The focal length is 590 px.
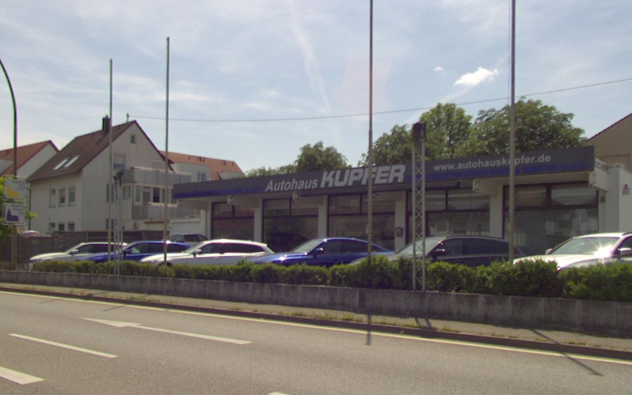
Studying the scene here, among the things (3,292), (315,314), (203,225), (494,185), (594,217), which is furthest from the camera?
(203,225)

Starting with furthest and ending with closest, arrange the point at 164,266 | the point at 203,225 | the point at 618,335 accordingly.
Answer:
1. the point at 203,225
2. the point at 164,266
3. the point at 618,335

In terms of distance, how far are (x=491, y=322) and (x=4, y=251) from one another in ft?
78.1

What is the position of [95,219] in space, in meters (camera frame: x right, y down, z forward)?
(-17.83, 1.69, 46.79)

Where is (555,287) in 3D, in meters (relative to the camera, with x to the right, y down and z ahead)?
(3.79, 1.39, 9.67)

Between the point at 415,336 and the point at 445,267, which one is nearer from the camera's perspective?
the point at 415,336

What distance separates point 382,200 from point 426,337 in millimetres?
17258

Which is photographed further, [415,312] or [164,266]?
[164,266]

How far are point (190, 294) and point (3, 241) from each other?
1565cm

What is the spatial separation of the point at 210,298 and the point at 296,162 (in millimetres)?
43579

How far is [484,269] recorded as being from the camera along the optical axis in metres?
10.3

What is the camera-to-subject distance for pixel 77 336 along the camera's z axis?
30.1ft

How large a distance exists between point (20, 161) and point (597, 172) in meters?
62.3

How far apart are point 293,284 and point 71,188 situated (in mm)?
39522

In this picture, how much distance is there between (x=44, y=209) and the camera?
167 ft

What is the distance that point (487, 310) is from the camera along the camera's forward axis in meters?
9.97

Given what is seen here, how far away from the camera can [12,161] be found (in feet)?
219

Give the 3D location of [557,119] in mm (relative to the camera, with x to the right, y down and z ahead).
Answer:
(17491, -5439, 45113)

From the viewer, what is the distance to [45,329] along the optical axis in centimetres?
989

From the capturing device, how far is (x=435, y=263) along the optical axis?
437 inches

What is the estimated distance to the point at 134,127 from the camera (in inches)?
1970

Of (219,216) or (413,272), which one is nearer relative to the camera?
(413,272)

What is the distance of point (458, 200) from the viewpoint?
24183 millimetres
